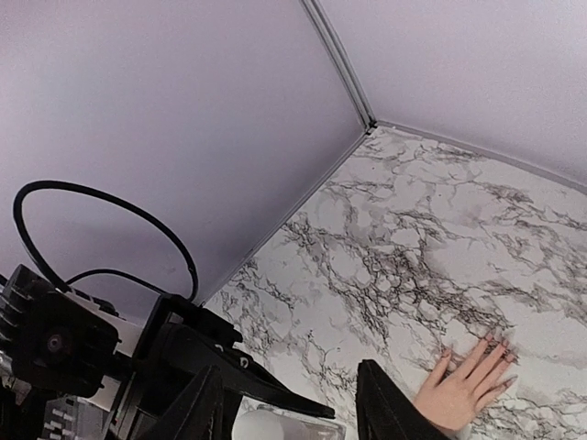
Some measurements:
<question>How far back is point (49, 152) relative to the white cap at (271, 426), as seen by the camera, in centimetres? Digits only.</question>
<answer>37.5</answer>
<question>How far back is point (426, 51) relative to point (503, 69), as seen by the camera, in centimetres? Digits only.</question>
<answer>10.9</answer>
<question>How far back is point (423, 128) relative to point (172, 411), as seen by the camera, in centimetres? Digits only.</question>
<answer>61.6</answer>
